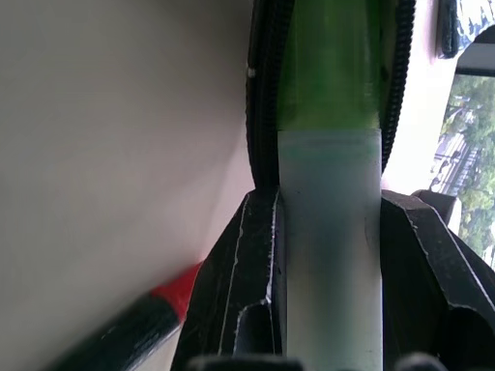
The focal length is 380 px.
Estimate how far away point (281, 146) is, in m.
0.085
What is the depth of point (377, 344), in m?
0.092
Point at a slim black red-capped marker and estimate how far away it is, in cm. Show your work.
Position in the image: (110, 354)
Opposite edges: (111, 320), (141, 360)
Apparent span = √((141 - 111)² + (360 - 320)²) = 50 px
True span ≈ 1.5 cm
Depth = focal length · true span / apparent span = 380 · 1.5 / 50 = 11.4 cm
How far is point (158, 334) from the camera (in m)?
0.117
